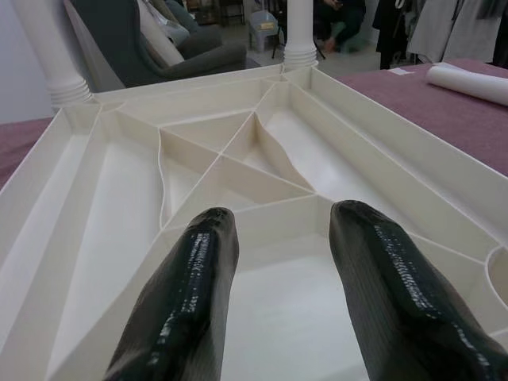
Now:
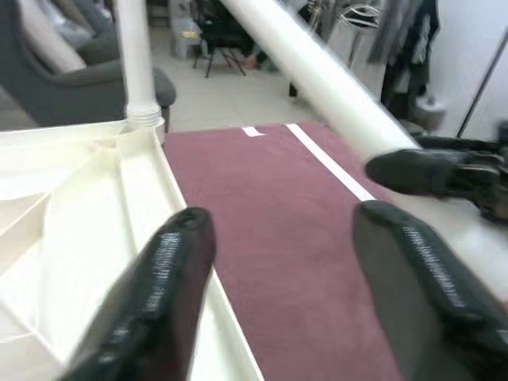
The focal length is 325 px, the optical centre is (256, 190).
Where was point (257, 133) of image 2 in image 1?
[406, 72]
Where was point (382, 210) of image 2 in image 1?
on the gripper
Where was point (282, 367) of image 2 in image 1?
out of view
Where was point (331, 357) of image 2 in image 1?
out of view
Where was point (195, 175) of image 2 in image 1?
hidden
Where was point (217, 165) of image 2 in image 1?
[381, 98]
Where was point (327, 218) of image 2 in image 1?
out of view
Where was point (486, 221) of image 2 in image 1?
out of view
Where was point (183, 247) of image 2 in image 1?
on the gripper
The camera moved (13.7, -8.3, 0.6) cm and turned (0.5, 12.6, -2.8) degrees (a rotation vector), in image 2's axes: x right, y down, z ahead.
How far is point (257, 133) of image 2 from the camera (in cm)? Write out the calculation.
Match in image 1: (406, 72)
Lens distortion: small
Corrected for the turn = (406, 72) rotated by (-0.5, -12.6, 2.8) degrees = (331, 89)
Parallax in x = 331 - 257 = 74 px
Pixels from centre = 331 - 256 = 75 px
Depth = (focal length * move right - pixels from centre * move ahead) / parallax = (325 * 13.7 - 75 * 0.6) / 74 = (4452.5 - 45) / 74 = 4407.5 / 74 = 59.6 cm
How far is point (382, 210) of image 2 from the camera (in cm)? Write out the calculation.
Match in image 1: it moves with the camera, so can't triangulate
Estimated depth ~ 8.4 cm
